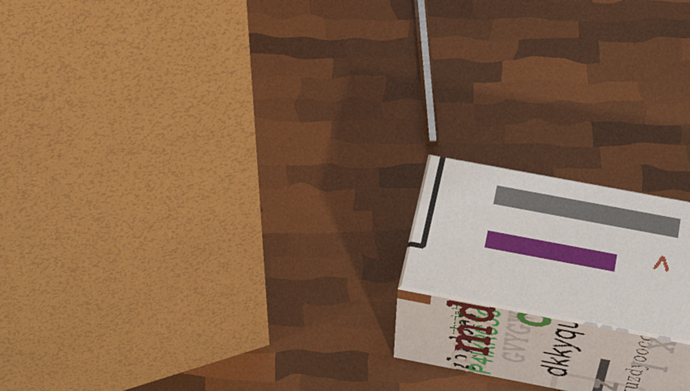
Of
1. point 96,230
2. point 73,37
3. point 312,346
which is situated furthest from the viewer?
point 312,346

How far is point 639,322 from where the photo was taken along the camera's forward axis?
0.490 metres

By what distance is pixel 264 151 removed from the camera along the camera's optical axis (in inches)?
22.35

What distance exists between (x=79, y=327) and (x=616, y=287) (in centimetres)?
14.3

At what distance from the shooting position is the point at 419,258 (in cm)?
50.0

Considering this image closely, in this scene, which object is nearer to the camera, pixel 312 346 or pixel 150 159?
pixel 150 159

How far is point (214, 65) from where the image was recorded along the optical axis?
41.2 cm

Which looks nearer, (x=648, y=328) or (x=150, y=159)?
(x=150, y=159)

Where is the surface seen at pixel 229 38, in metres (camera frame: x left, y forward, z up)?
(0.025, 0.406, 0.034)

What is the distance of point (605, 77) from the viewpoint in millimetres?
583

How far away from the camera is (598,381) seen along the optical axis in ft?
1.692

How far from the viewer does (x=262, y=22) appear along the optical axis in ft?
1.948

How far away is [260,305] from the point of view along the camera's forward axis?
51.2 cm

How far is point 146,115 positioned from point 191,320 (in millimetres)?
101

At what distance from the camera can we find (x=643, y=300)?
0.493 m

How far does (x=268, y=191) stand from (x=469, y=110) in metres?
0.069

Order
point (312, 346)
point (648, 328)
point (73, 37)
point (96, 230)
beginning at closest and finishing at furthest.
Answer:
point (73, 37), point (96, 230), point (648, 328), point (312, 346)

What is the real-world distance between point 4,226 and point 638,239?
17.3 cm

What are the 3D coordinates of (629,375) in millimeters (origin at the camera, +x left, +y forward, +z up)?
(-78, 509, -49)

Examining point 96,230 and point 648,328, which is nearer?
point 96,230

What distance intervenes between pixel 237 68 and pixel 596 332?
13.6 centimetres

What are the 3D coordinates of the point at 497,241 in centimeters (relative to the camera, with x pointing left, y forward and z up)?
(-4.1, 50.3, -1.2)

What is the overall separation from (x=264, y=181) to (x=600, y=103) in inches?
4.26
